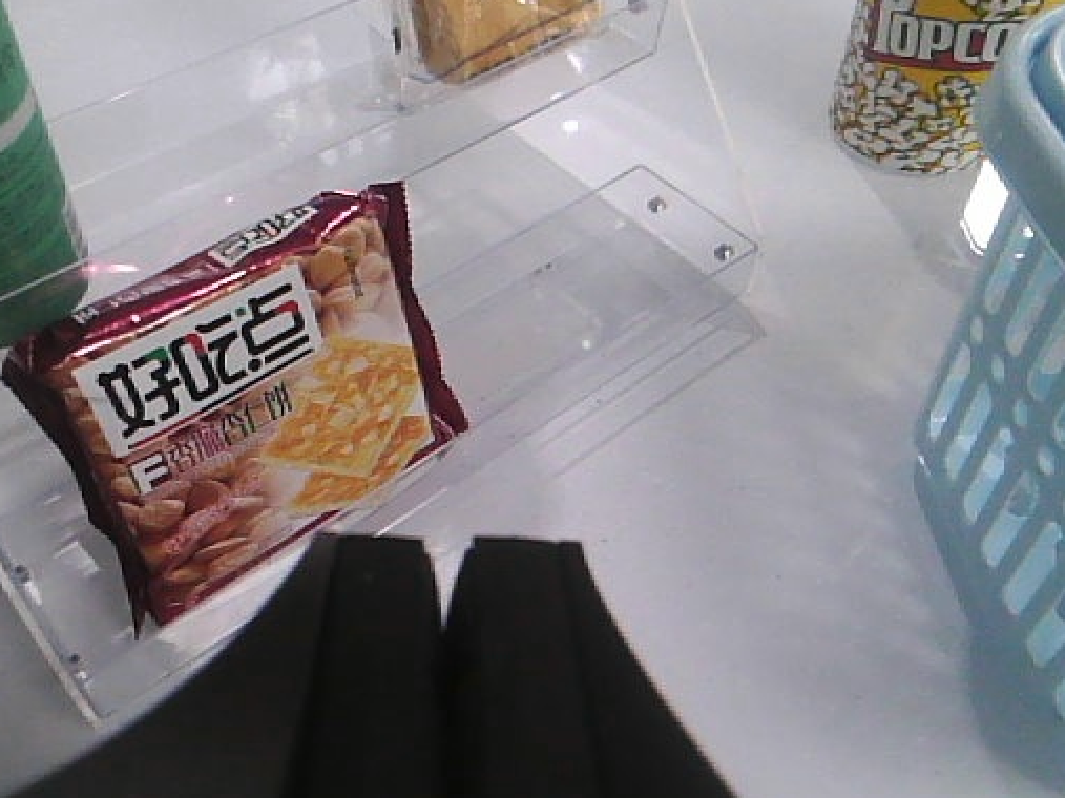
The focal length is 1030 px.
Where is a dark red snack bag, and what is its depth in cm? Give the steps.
Position in the image: (230, 402)
Opposite edges: (80, 489), (418, 306)
Span in the image = sqrt((418 - 80)**2 + (489 - 306)**2) = 384 px
Physical span ~ 13.6 cm
Depth = focal length * physical span / span in the image = 1030 * 13.6 / 384 = 36.5 cm
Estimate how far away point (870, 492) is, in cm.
43.5
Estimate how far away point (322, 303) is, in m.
0.35
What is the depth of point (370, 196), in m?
0.37
